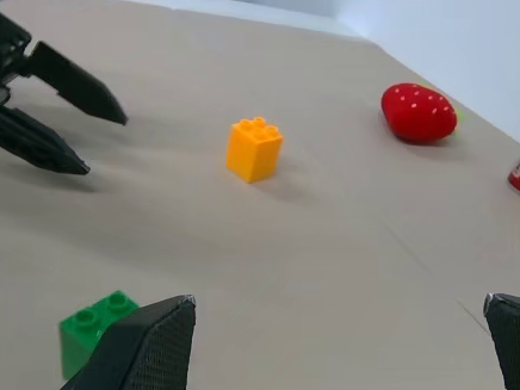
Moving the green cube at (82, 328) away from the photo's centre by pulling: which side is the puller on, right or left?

left

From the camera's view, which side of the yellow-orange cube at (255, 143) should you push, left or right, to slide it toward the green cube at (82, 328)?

right

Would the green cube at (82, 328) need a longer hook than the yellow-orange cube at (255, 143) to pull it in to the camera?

no

